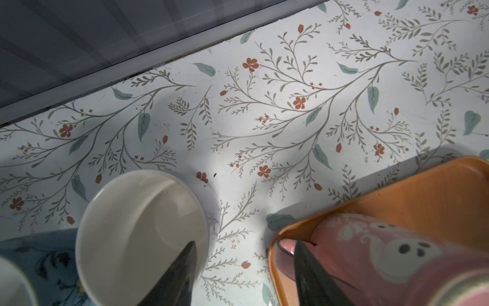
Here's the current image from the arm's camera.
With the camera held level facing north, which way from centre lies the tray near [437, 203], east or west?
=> east
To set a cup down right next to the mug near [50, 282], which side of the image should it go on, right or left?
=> left
